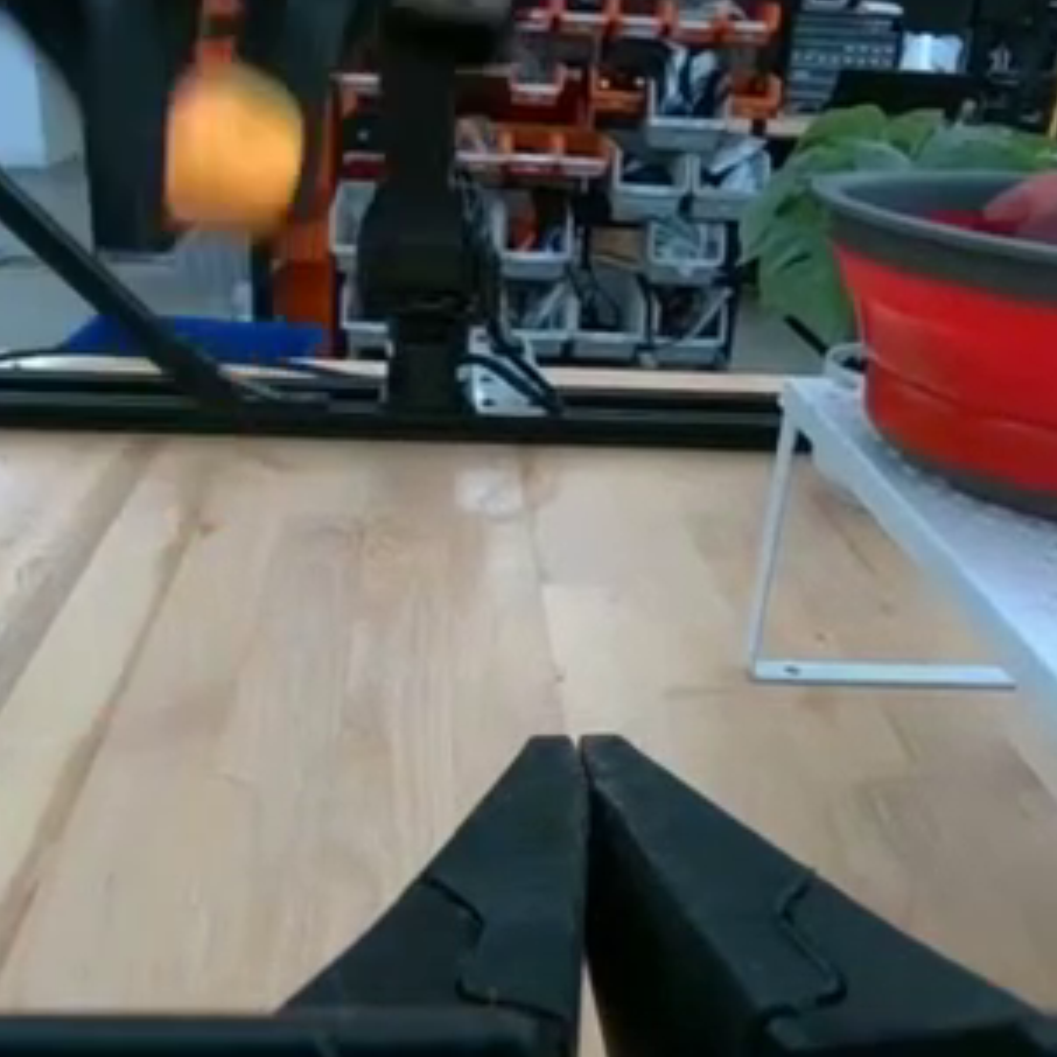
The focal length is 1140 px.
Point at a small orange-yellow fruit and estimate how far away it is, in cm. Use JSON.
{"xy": [232, 110], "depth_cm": 24.2}
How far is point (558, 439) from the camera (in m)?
0.778
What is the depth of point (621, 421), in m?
0.780
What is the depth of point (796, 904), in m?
0.070
